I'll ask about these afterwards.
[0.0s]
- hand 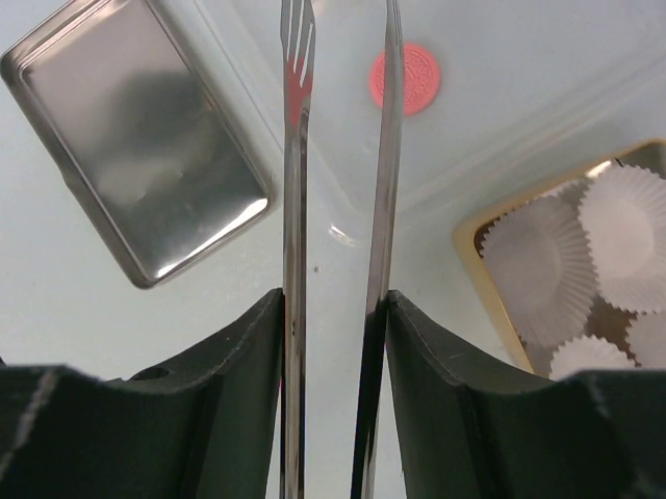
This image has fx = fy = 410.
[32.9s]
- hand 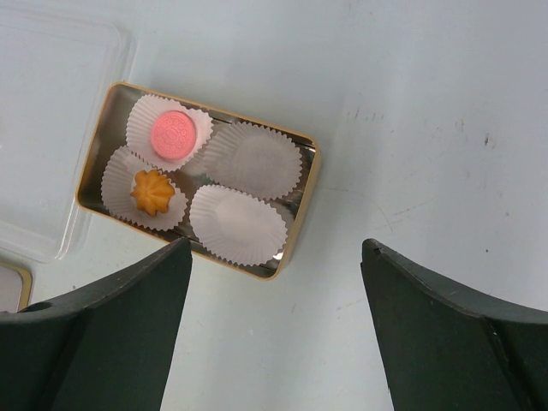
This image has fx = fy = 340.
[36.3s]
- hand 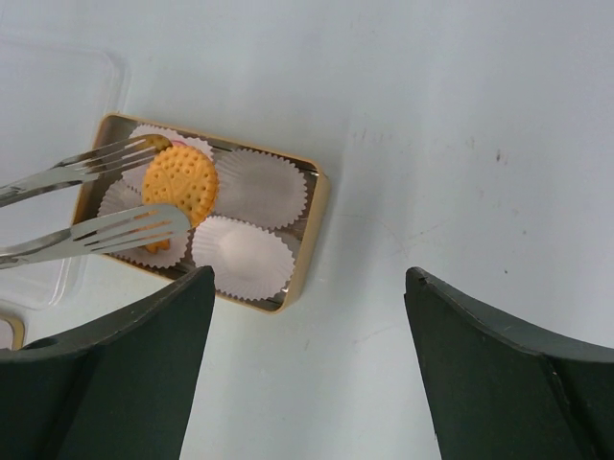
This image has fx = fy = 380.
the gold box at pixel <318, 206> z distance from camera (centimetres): 28.9
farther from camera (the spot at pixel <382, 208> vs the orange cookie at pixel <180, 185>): spot at pixel <382, 208>
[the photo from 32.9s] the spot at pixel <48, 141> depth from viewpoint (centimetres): 35.4
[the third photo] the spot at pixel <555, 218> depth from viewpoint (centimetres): 27.8
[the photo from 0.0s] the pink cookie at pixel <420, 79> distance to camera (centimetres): 25.8
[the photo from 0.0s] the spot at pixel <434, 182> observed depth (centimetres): 26.7
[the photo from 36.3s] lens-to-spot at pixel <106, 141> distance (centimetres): 31.1
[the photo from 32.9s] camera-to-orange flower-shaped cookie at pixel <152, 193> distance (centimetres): 30.6
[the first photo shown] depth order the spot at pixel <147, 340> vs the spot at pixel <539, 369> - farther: spot at pixel <147, 340>
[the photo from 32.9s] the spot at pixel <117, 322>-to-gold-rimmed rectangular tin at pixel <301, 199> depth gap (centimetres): 18.6
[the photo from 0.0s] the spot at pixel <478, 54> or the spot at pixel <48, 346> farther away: spot at pixel <48, 346>
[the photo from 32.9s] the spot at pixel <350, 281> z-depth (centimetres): 28.7
